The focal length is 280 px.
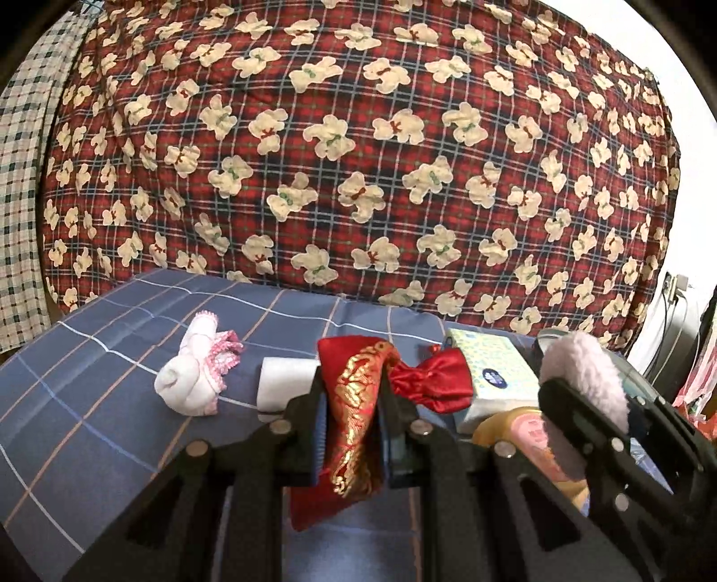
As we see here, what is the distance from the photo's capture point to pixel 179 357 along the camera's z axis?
0.177m

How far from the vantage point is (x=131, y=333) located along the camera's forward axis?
0.250 m

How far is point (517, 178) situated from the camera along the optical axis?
0.359 m

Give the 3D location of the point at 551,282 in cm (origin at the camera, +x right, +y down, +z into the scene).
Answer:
(40.9, -4.8, 44.7)

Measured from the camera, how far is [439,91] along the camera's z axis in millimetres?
303

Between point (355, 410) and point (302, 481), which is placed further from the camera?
point (355, 410)

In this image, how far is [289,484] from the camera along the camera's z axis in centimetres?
6.6

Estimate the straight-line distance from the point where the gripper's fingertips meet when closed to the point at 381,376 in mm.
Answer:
28

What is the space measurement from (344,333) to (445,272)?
205 mm

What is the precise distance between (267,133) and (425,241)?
29.7 centimetres

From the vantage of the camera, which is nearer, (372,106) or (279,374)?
(279,374)

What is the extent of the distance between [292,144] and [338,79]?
12.6 cm

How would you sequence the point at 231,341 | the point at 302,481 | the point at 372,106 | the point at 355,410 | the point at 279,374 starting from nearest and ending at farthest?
the point at 302,481
the point at 355,410
the point at 279,374
the point at 231,341
the point at 372,106

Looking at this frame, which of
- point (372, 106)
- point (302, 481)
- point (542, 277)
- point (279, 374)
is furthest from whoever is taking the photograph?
point (542, 277)

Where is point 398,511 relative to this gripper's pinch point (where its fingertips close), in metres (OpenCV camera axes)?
(0.033, 0.105, 0.015)

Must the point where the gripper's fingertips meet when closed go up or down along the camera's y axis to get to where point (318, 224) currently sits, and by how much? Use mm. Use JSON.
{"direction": "up", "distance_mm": 158}

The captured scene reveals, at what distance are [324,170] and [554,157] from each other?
40.9 centimetres

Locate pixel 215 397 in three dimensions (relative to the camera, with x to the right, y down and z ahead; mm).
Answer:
(-106, 72, 189)

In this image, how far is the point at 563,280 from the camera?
443mm

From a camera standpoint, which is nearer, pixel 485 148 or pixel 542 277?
pixel 485 148

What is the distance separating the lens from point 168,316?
0.304m

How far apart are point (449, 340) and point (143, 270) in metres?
0.601

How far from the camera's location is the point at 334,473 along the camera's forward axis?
0.266 feet

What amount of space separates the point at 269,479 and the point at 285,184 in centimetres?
39.9

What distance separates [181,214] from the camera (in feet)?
1.331

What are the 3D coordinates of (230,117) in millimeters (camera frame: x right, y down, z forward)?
(-189, -296, 323)

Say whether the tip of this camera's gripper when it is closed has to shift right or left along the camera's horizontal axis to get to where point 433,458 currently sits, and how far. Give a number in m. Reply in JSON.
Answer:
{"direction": "right", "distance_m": 0.023}
